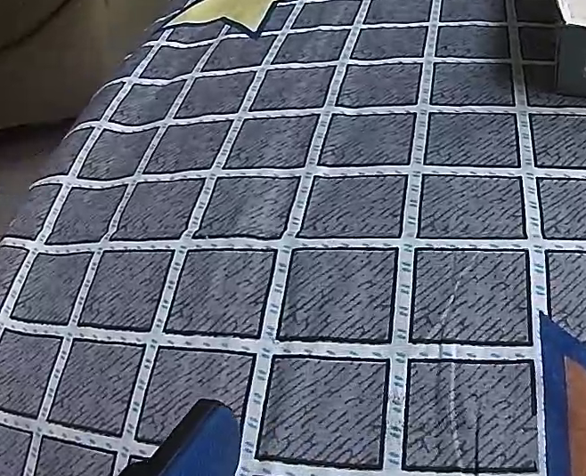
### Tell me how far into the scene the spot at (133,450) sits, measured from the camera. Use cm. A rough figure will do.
16

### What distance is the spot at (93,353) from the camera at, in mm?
190

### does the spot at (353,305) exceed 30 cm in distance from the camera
No.

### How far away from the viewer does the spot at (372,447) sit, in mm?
142

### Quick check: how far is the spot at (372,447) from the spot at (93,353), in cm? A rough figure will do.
11

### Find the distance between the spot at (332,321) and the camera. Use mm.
171

